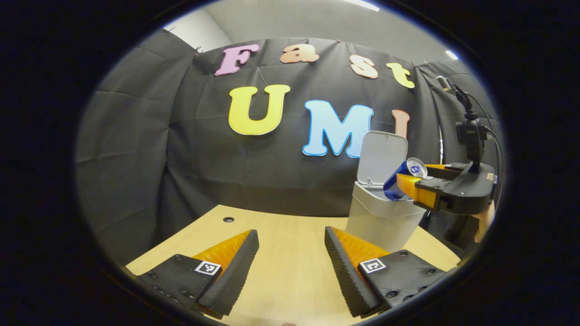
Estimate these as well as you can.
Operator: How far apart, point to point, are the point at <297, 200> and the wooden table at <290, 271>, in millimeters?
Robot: 433
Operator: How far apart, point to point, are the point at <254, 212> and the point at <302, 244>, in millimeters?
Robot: 374
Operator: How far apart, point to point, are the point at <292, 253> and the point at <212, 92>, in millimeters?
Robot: 1005
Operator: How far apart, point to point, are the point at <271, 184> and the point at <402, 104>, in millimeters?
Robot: 939
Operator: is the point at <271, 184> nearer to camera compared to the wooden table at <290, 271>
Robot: nope
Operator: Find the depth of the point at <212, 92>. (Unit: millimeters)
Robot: 668
